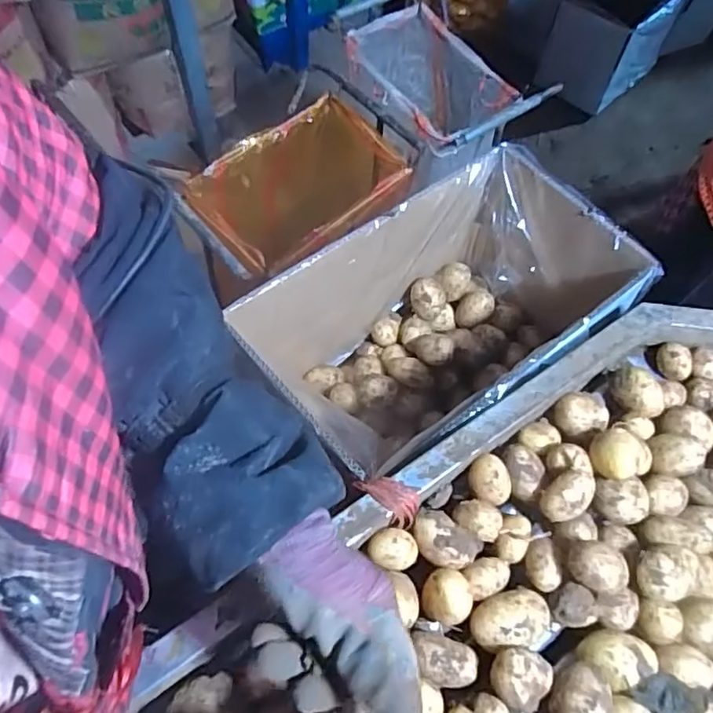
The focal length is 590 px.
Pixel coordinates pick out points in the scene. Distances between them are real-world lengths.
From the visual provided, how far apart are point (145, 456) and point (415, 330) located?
20.40 inches

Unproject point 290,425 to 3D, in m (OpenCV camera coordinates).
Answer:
(-0.039, 0.041, 0.350)

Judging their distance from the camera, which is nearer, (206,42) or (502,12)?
(206,42)

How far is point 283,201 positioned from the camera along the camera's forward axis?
1310mm

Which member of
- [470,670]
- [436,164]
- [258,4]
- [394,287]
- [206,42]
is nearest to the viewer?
[470,670]

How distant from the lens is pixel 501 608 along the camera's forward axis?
47.1cm

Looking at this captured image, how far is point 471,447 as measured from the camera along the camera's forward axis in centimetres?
51.6

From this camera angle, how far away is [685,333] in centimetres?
61.5

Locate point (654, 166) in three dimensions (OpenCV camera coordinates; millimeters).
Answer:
(919, -585, 1811)

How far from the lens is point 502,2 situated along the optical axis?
171.3 cm

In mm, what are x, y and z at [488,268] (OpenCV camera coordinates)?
(193, -128, 861)

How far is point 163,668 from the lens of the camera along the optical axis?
0.410 m

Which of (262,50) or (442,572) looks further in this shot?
(262,50)

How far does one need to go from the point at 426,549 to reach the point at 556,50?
1.720 m

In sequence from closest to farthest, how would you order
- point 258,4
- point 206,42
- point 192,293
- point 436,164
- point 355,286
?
1. point 192,293
2. point 355,286
3. point 436,164
4. point 206,42
5. point 258,4

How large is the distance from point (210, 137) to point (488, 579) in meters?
1.514

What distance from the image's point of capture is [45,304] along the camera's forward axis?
212 millimetres

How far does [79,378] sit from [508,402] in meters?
0.400

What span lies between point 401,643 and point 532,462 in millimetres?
246

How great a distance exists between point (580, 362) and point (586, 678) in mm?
275

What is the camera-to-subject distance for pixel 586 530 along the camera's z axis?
0.508 m

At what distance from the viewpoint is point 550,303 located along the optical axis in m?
0.830

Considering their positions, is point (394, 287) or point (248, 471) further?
point (394, 287)
